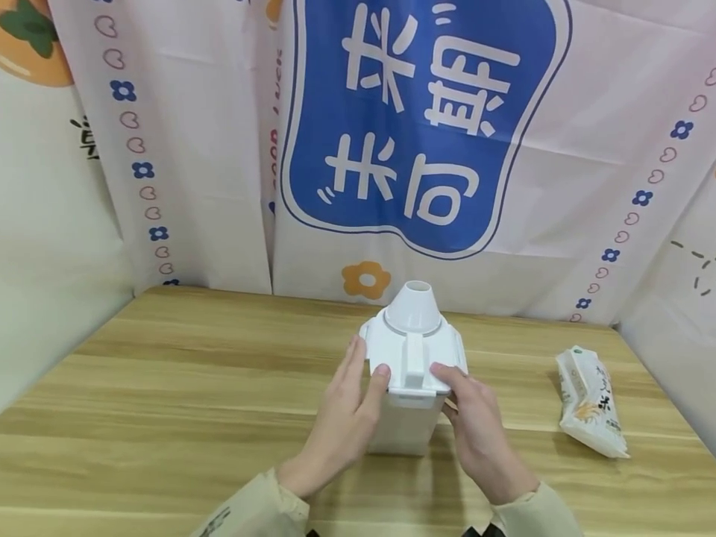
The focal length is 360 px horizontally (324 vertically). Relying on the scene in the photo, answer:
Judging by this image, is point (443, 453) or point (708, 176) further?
point (708, 176)

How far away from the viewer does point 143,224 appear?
73.4cm

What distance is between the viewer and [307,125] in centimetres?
57.2

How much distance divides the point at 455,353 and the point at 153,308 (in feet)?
1.859

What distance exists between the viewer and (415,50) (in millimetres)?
481

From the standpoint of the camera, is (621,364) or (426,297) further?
(621,364)

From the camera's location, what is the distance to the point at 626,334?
707 millimetres

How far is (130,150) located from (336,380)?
1.848 ft

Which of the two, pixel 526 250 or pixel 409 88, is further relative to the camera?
pixel 526 250

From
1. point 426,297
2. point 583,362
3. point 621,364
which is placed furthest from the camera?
point 621,364

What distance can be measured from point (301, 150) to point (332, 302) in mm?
350

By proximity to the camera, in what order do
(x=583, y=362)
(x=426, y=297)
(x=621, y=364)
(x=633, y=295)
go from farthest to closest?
(x=633, y=295) > (x=621, y=364) > (x=583, y=362) > (x=426, y=297)

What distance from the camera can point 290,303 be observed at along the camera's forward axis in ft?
2.508

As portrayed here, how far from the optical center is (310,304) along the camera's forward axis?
76.8 cm

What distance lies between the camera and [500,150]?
0.578m

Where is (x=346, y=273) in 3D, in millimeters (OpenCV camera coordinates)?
(-21, 11, 736)

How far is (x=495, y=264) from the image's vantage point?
69.9 cm

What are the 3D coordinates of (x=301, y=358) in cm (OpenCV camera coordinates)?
(-9.2, 16.8, 62.2)

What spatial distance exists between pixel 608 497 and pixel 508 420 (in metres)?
0.156

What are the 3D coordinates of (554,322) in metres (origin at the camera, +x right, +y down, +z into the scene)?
(0.447, 0.138, 0.759)

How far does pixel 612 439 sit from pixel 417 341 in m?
0.331

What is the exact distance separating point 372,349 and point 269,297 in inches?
15.67

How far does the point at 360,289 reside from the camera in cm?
75.2
